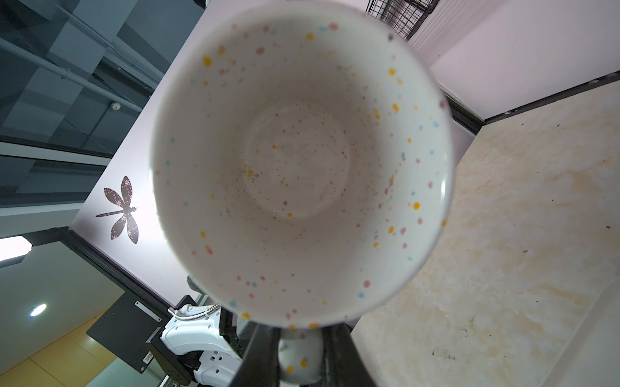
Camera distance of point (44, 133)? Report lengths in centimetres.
175.5
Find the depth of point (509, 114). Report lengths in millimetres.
572
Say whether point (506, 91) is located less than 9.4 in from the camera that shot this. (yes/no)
no
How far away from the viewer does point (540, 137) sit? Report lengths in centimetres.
43.6
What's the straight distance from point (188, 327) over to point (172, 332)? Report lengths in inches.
1.4
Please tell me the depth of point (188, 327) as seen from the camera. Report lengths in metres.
0.375
